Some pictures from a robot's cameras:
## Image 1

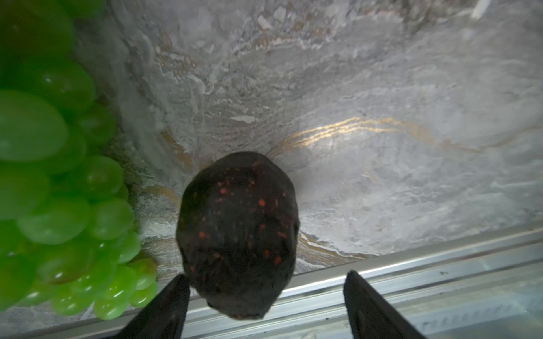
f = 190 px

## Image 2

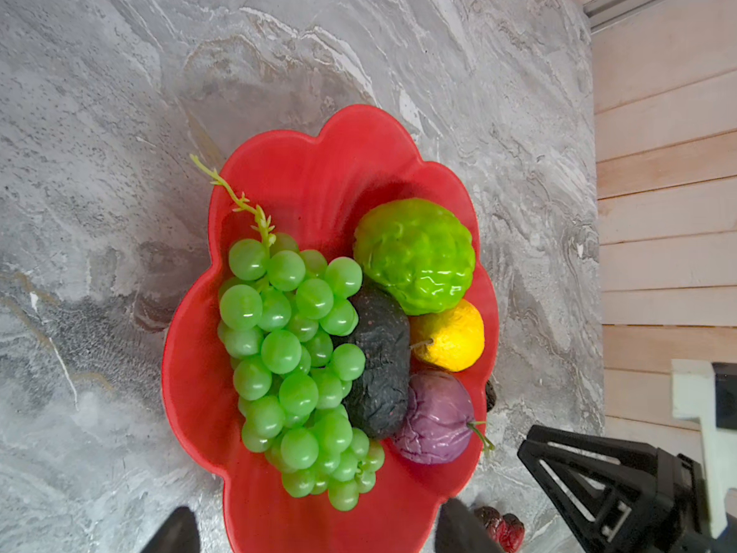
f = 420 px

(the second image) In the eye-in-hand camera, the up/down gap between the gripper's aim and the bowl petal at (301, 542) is 12.0 centimetres down.
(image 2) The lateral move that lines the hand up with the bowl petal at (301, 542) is 0.6 centimetres to the left.
